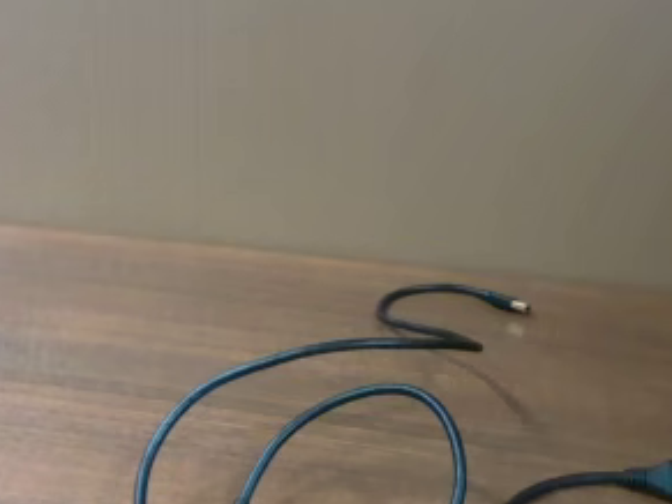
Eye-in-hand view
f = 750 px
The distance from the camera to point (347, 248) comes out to 64.6 cm.
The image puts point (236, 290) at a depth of 57.9 cm.
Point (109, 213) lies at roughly 66.9 cm from the camera.
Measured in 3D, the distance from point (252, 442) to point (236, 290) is 18.8 cm.
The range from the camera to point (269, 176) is 63.2 cm.
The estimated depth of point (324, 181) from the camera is 62.6 cm.
